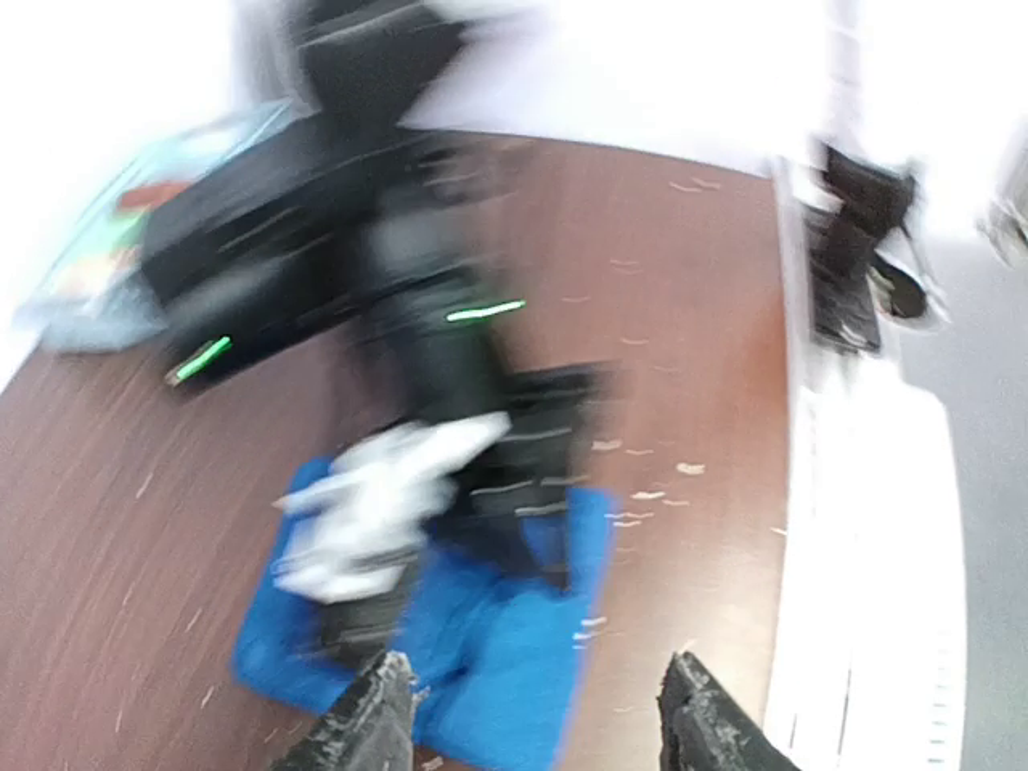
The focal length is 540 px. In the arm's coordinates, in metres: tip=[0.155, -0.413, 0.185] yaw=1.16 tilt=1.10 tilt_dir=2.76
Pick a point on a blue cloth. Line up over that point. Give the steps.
Blue cloth: at (484, 635)
Where the gripper would land: (552, 732)
Offset right in the image ≈ -0.033 m
Offset up in the image ≈ 0.049 m
Image right, in the arm's axes = (cos(yaw), sin(yaw)) = (cos(1.16), sin(1.16)) = (0.399, 0.917)
Image up, in the arm's axes = (-sin(yaw), cos(yaw)) = (-0.917, 0.399)
Move = offset right · image right + offset up · image up = -0.033 · (0.399, 0.917) + 0.049 · (-0.917, 0.399) = (-0.058, -0.011) m
Target = tip + move = (0.155, -0.413) + (-0.058, -0.011) = (0.097, -0.424) m
Length of the move = √((-0.058)² + (-0.011)²) = 0.059 m
Already lined up (within 0.02 m)? 0.059 ≥ 0.02, so no
